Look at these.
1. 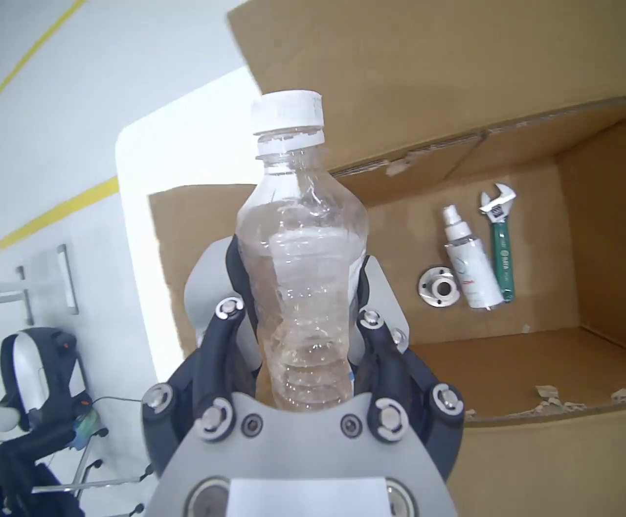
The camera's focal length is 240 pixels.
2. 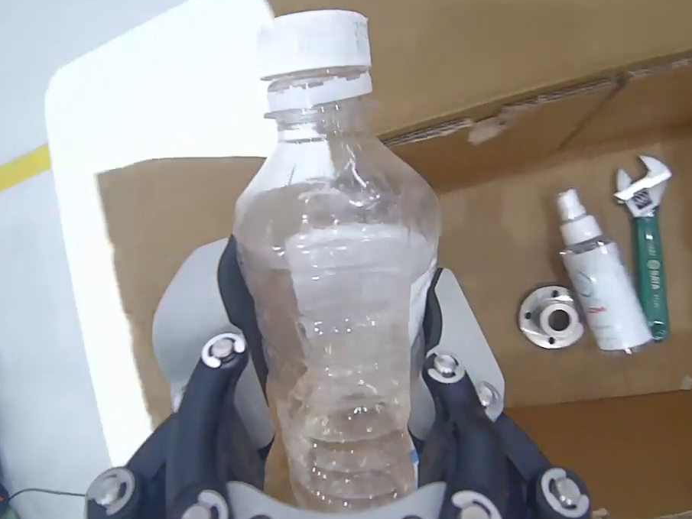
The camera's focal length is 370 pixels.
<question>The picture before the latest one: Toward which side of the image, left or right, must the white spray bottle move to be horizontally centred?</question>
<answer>left</answer>
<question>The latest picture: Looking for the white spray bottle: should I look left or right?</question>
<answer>right</answer>
